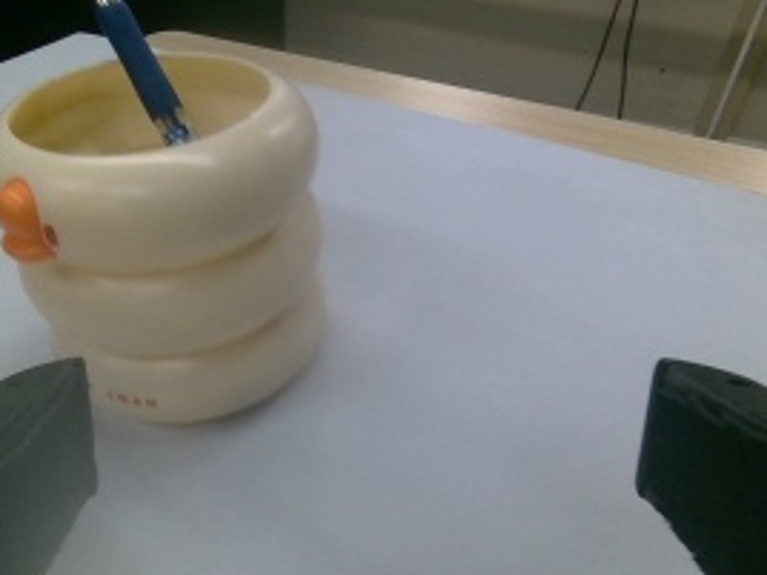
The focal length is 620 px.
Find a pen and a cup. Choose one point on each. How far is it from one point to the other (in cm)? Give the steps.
Pen: pixel (167, 121), depth: about 20.1 cm
Cup: pixel (161, 236), depth: about 16.1 cm
Difference across the image: about 4.5 cm
Depth difference = 20.1 - 16.1 = 4.0 cm
Distance = sqrt(difference across the image^2 + depth difference^2) = sqrt(4.5^2 + 4.0^2) = 6.0 cm
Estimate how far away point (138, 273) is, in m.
0.171
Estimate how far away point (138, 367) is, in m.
0.194
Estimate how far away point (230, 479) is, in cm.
20.1
